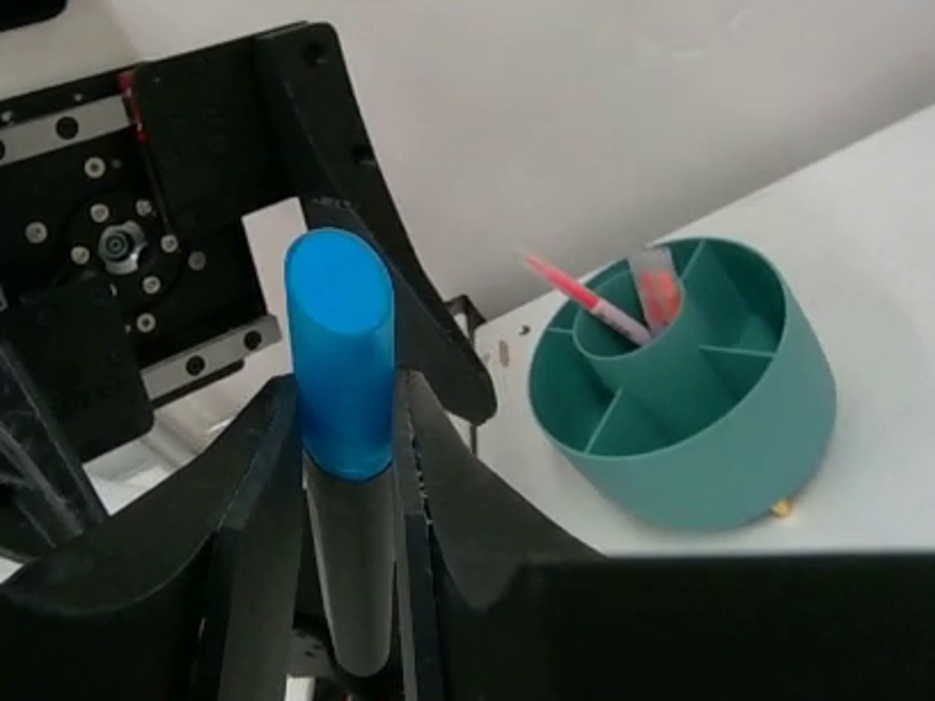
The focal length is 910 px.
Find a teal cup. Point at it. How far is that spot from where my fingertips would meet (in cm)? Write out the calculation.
Where the fingertips would meet: at (351, 393), depth: about 14.9 cm
Teal cup: at (624, 406), depth: about 46.4 cm
Forward = object depth - fingertip depth = 46.4 - 14.9 = 31.5 cm
Right of the fingertips: about 12.9 cm
Down from the fingertips: about 4.7 cm
Distance = sqrt(forward^2 + right^2 + down^2) = sqrt(31.5^2 + 12.9^2 + 4.7^2) = 34.4 cm
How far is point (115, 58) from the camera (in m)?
0.25
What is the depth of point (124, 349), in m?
0.25
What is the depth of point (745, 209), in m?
0.64
